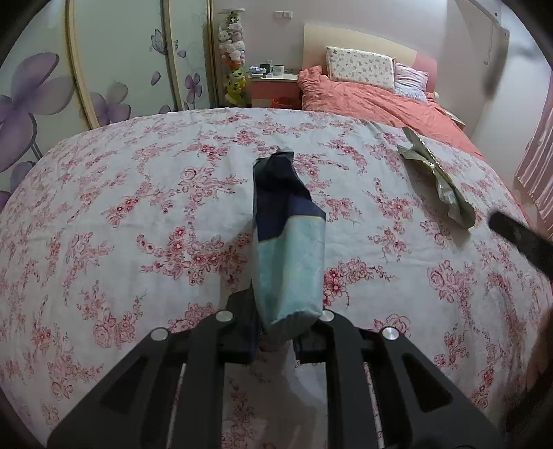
(1) Has the bench at <103, 206> got more than 6.9 centimetres of space between it and the camera?
Solution: Yes
(2) Check which of the spot at <246, 379> and the spot at <182, 57> is farther from the camera.
Solution: The spot at <182, 57>
(3) Give me the direct distance from the spot at <161, 61> to the bench at <103, 206>.
Solution: 127.4 centimetres
(4) Could you tell me how far apart the spot at <347, 219> and the spot at <182, 57> really are?
Solution: 158.5 centimetres
(5) What's the straight distance from the spot at <132, 196> over to the spot at <205, 236>?
Solution: 10.1 centimetres
(6) For this photo, is the spot at <108, 136> or the spot at <347, 219> closer to the camera?
Solution: The spot at <347, 219>
(7) Tell me the distance from the camera to the spot at <205, 236>.
Solution: 14.6 centimetres
(8) How far into the scene is the spot at <161, 61>, counting from the camera?
Solution: 84.4 centimetres
